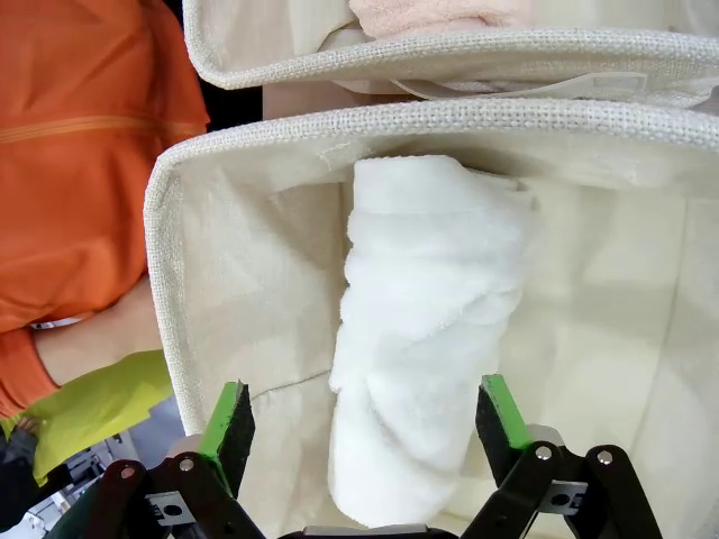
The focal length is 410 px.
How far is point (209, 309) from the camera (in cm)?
17.5
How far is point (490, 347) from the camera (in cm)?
17.1
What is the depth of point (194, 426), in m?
0.177
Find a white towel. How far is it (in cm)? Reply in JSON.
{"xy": [427, 326], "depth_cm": 16.4}
